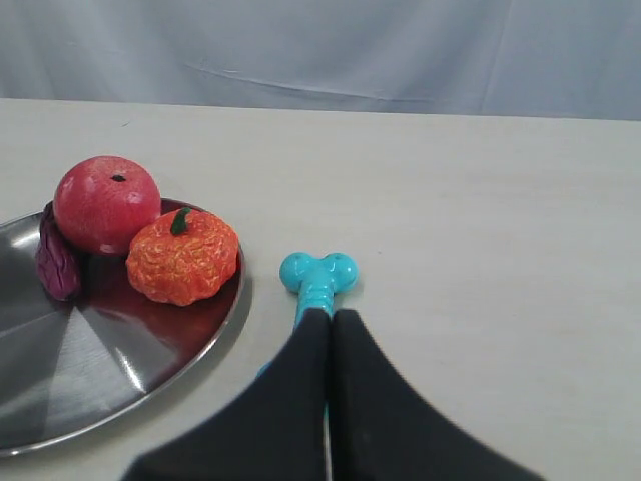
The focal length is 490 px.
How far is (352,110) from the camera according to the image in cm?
105.1

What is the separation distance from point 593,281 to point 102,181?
39.2 centimetres

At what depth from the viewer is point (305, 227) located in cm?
46.0

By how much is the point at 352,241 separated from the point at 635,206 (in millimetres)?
271

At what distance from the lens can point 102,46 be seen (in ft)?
3.229

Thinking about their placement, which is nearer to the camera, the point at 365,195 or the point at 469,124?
the point at 365,195

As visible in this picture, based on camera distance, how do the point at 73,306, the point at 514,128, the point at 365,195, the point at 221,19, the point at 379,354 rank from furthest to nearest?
the point at 221,19, the point at 514,128, the point at 365,195, the point at 73,306, the point at 379,354

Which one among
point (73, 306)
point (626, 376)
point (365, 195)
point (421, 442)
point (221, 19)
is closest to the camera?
point (421, 442)

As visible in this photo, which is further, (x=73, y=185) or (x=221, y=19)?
(x=221, y=19)

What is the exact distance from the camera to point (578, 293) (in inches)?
14.95

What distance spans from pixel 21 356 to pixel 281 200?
0.255m

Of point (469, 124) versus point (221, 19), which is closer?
point (469, 124)

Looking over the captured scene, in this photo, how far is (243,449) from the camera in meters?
0.059

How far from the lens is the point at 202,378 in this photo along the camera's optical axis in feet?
1.077

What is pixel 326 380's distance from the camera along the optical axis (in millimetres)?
91

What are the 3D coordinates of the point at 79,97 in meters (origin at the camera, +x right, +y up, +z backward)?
(-0.507, 0.261, -1.053)

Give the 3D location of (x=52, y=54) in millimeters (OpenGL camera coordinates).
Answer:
(-528, 329, -987)

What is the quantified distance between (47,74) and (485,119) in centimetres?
86.6

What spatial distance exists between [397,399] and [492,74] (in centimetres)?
100.3

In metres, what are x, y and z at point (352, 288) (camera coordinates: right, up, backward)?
(0.026, -0.053, -0.391)

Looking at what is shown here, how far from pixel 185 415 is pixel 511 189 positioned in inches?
14.57

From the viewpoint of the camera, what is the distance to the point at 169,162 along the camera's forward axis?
576 mm

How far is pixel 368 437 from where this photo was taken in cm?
6.5
